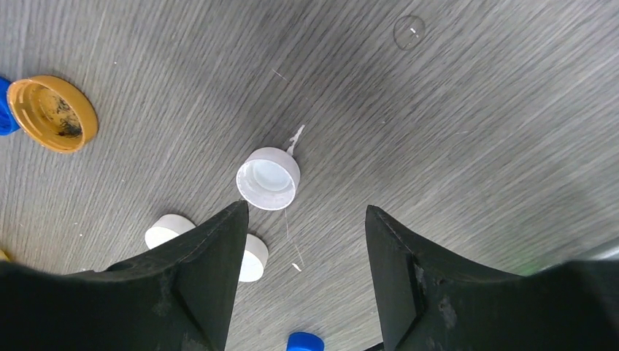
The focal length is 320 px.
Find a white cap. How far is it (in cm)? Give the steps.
Position in the image: (269, 173)
Endpoints: (252, 204), (286, 153)
Apparent size = sqrt((286 - 252)^2 + (204 - 153)^2) = 61 px
Real size: about 3.3 cm
Depth = focal length * real size / apparent size = 320 * 3.3 / 61 = 17.3 cm
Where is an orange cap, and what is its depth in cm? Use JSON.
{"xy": [52, 110], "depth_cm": 17.3}
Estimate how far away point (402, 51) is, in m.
0.128
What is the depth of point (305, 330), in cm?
25.1
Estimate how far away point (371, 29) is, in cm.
12.5
